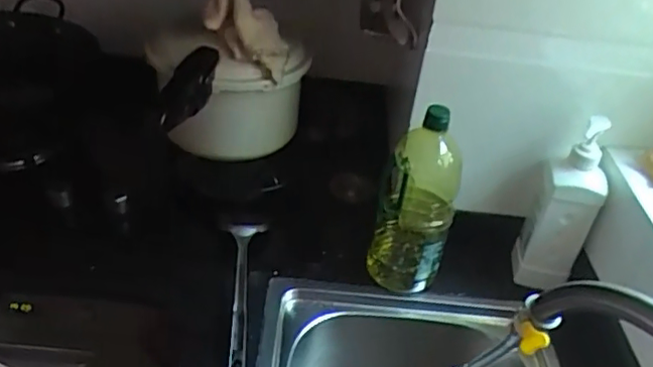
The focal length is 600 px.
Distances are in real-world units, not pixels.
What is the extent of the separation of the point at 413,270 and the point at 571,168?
10.77 inches

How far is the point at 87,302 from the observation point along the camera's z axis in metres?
0.984

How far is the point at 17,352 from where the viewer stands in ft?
3.349

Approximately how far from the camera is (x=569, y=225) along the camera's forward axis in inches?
34.79

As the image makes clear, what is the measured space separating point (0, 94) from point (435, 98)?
33.69 inches

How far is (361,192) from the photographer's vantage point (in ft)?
3.624

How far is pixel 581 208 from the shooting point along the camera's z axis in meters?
0.867

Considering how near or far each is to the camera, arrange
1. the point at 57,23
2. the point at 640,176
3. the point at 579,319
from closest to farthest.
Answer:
the point at 579,319 → the point at 640,176 → the point at 57,23

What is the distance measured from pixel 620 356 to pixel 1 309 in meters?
0.913

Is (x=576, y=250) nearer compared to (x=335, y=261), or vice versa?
(x=576, y=250)

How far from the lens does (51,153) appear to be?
110.5 centimetres

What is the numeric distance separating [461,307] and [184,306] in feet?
1.506

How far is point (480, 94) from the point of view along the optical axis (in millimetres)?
909

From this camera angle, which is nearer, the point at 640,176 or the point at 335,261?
the point at 640,176

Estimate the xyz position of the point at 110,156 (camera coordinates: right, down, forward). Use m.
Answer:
(-0.371, -0.046, 1.034)

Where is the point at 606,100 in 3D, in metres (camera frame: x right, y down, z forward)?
(0.421, -0.125, 0.907)

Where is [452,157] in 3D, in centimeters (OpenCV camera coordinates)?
(17.5, -3.6, 83.6)

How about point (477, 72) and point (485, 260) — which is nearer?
point (477, 72)

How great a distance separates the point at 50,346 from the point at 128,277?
0.562 feet

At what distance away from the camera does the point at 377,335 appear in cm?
94.0

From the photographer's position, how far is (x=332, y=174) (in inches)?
41.87

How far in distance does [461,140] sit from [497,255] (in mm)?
200

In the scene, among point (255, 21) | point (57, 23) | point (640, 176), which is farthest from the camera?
point (57, 23)
